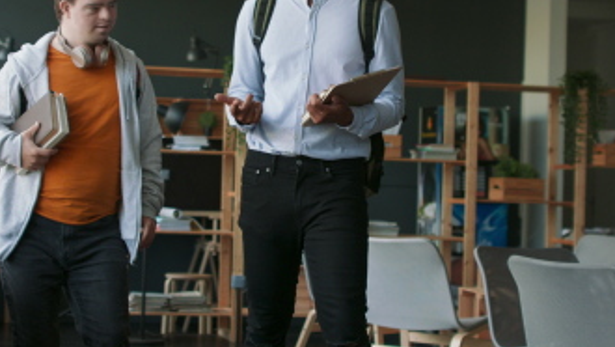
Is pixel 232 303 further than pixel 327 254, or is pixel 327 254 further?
pixel 232 303

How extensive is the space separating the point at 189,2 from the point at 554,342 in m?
7.28

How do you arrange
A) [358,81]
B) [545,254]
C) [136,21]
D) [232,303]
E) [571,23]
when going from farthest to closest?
[571,23], [136,21], [232,303], [545,254], [358,81]

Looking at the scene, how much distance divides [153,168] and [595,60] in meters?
12.2

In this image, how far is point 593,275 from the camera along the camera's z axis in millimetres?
3846

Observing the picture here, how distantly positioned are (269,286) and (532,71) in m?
8.19

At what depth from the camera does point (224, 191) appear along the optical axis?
9.48 meters

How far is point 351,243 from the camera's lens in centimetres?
343

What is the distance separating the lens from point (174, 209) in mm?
8948

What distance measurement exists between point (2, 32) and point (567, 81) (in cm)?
445

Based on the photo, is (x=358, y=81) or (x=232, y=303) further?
(x=232, y=303)

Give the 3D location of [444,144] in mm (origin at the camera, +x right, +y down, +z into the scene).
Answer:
(1002, -211, 9496)

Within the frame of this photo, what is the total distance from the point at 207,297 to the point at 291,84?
239 inches

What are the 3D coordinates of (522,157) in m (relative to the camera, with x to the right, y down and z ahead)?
(1.88, -0.14, 11.33)

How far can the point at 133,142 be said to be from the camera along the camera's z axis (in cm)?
358

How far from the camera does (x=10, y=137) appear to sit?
3.43 meters

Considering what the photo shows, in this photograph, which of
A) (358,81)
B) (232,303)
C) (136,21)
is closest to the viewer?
(358,81)

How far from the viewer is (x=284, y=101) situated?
3524 mm

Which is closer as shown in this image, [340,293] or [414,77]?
[340,293]

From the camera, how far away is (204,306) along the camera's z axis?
9.23 m

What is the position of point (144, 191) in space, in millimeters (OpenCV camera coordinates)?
(-452, 49, 3618)

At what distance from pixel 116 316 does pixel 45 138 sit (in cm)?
50

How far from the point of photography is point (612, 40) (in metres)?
14.4
